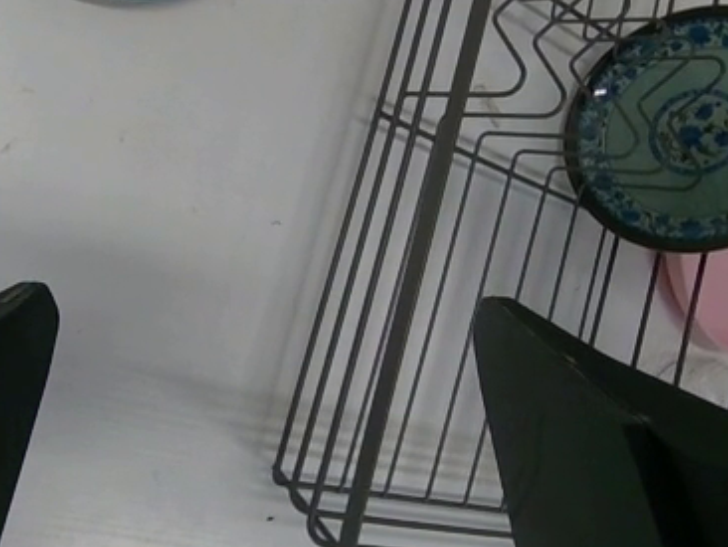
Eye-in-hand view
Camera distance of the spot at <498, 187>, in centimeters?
48.1 cm, roughly.

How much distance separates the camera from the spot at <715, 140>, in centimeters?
Somewhere near 46.3 cm.

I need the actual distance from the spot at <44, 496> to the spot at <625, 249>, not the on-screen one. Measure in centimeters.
Straight line: 40.5 cm.

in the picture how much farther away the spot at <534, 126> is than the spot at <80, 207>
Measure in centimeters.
My estimate is 15.7 cm.

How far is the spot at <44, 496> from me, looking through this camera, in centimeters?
Maybe 34.3 cm.

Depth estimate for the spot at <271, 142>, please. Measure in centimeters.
About 38.8 cm.

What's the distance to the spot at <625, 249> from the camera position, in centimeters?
55.8 cm from the camera.

